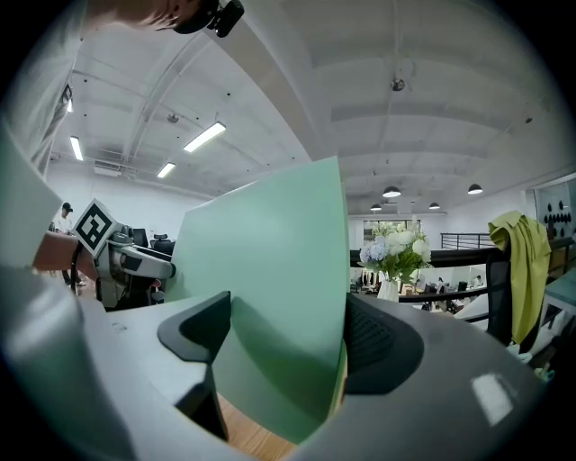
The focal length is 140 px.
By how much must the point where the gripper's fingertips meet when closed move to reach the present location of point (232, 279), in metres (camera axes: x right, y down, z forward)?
(-0.043, -0.005, 0.008)

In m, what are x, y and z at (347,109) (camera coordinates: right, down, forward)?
(1.264, -2.460, 2.161)

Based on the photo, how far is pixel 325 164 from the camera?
117mm

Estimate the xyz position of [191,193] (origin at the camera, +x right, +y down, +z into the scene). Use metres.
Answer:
(-4.124, -1.465, 5.037)

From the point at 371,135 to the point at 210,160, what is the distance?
5016 millimetres

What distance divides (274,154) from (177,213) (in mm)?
4436

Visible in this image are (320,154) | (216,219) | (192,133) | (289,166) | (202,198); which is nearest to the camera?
(216,219)

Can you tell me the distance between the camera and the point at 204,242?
0.492ft

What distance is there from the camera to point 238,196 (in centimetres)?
14.9

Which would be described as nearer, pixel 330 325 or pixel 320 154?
pixel 330 325

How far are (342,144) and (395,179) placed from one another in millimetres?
2974

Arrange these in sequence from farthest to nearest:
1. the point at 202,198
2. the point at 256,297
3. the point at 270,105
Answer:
1. the point at 202,198
2. the point at 270,105
3. the point at 256,297

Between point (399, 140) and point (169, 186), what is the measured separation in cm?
781.2

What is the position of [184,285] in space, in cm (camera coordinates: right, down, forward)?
(-13.5, 7.7, 14.4)

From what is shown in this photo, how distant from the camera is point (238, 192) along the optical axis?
0.152 m

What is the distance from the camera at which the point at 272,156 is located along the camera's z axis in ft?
13.632

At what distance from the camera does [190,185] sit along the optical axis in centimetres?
495.1

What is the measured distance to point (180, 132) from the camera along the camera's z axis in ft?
8.300

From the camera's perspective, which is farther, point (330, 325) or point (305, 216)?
point (305, 216)

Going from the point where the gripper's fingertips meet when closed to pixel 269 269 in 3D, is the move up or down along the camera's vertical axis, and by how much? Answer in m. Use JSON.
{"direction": "up", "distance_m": 0.019}

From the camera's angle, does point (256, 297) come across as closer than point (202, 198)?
Yes

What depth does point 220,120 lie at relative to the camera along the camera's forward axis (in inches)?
97.13

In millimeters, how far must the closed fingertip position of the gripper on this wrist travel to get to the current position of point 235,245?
59

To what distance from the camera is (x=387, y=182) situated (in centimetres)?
465.1

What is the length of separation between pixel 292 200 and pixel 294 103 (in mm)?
1270

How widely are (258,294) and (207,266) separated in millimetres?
75

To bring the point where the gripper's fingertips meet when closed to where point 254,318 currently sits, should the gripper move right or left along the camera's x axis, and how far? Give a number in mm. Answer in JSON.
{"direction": "left", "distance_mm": 20}
